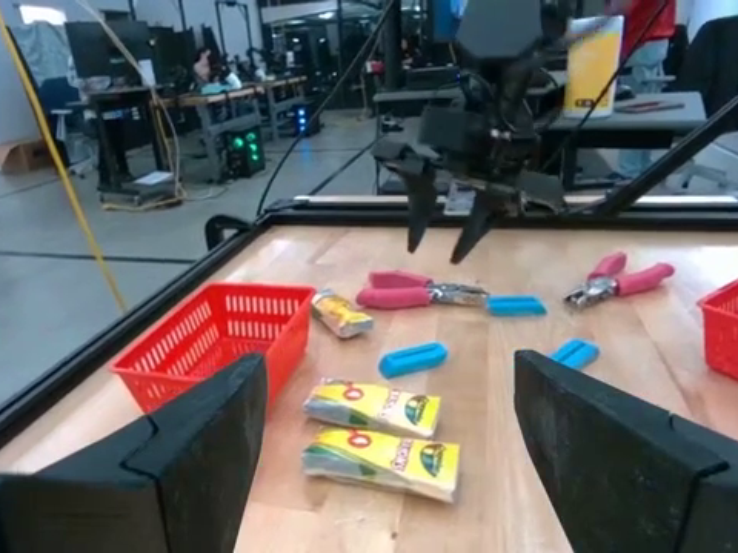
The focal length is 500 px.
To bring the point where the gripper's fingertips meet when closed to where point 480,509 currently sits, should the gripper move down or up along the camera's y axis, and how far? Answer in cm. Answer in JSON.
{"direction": "down", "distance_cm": 11.5}

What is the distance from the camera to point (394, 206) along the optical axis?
80.5 centimetres

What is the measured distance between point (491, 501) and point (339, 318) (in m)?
0.223

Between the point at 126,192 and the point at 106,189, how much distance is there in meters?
0.217

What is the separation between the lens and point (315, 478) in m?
0.316

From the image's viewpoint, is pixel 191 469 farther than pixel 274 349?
No

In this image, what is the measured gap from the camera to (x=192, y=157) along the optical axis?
188.30 inches

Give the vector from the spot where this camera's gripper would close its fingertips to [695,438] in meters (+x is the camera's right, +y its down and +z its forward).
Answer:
(0.040, 0.001, -0.041)

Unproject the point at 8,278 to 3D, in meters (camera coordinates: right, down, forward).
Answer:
(-2.231, 0.014, 2.934)

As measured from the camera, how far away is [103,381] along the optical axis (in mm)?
427

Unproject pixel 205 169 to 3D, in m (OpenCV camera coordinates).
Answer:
(-1.608, -1.045, 4.799)

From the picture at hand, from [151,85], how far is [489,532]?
4406 mm

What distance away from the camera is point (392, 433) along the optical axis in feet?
1.104

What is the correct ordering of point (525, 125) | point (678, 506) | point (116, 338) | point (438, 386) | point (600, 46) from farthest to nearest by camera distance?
1. point (600, 46)
2. point (116, 338)
3. point (525, 125)
4. point (438, 386)
5. point (678, 506)

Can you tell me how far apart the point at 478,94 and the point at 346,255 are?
30.7cm

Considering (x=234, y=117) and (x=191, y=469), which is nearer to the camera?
(x=191, y=469)

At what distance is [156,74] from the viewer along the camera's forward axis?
408.4 cm

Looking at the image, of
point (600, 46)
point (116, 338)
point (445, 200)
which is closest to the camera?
point (116, 338)

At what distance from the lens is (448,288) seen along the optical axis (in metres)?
0.531

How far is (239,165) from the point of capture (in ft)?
15.511

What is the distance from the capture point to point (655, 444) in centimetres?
6.7

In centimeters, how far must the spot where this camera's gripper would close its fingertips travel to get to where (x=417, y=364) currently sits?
31.3

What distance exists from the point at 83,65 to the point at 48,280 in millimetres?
1953

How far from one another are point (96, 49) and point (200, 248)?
204.0 centimetres

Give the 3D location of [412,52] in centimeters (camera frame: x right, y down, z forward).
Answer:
(11.7, -61.0, 136.9)

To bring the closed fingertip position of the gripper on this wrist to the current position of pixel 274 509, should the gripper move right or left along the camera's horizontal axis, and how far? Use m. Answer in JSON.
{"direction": "left", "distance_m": 0.061}
